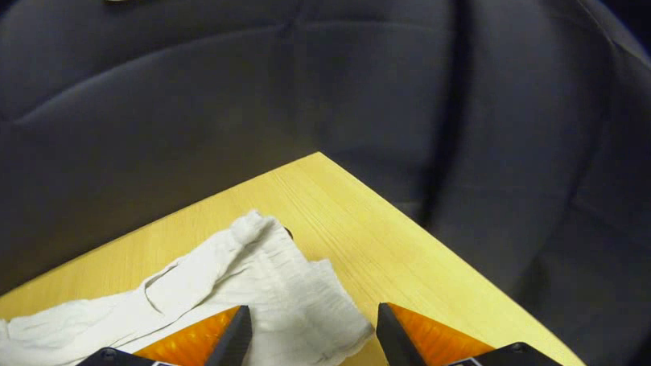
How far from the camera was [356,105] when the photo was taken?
1.068 ft

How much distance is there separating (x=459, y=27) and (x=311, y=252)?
0.38m

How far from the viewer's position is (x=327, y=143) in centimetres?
35.2

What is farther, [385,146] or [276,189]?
[385,146]

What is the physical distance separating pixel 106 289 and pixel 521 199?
0.58 m

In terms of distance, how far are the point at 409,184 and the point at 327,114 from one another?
20.5 centimetres

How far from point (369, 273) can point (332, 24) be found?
0.28m

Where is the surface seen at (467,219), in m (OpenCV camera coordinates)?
(0.257, 0.070, 0.413)

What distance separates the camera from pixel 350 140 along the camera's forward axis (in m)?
0.36

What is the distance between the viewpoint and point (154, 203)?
26.2 cm

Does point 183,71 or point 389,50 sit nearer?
point 183,71

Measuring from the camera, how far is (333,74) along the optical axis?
286 millimetres

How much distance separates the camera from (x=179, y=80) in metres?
0.20

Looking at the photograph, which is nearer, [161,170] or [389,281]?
[389,281]

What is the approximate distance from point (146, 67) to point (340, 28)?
210mm

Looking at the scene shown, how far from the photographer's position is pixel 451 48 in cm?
28.9

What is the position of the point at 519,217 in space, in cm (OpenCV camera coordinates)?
(33.6, 6.0, 34.9)

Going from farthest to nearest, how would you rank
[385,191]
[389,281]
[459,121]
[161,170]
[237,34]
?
[385,191]
[459,121]
[161,170]
[237,34]
[389,281]

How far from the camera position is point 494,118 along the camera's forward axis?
1.002ft

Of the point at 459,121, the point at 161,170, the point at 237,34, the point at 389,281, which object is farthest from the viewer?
the point at 459,121

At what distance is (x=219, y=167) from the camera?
288 millimetres

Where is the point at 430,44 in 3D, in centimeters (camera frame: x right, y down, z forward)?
(14.7, -21.7, 28.7)

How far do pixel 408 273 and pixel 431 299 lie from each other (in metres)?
0.03
